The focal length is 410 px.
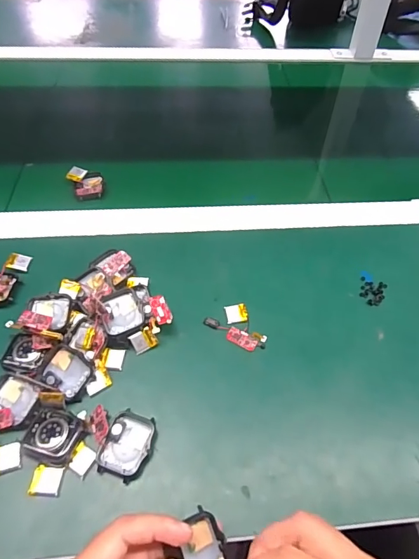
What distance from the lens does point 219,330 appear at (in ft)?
1.355

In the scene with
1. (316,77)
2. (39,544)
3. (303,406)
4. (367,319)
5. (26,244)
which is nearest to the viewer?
(39,544)

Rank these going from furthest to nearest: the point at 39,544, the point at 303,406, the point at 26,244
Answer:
the point at 26,244 → the point at 303,406 → the point at 39,544

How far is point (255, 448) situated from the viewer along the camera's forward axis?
1.172 ft

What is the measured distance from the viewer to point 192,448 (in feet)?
1.172

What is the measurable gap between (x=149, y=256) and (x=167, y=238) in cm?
3.4

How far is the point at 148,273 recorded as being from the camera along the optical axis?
1.463 feet

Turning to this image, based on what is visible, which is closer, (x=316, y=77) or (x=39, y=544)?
(x=39, y=544)

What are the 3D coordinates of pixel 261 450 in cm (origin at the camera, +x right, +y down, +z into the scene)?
(4.5, 14.1, 35.7)

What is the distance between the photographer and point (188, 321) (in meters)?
0.418

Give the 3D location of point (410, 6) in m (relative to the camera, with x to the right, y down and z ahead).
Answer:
(0.424, -0.576, 0.773)

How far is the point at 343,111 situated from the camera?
0.844 meters

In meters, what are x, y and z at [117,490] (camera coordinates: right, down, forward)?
(-0.070, 0.161, 0.342)

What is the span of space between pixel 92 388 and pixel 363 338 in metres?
0.260

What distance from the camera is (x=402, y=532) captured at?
524 millimetres

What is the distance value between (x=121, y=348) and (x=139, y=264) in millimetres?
97

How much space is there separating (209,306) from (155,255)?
91 millimetres

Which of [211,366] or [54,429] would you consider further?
[211,366]

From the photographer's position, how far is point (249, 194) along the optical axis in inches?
25.83

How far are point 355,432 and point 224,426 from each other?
11.4 centimetres

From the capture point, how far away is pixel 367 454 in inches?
13.90

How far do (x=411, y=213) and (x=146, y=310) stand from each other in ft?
1.155
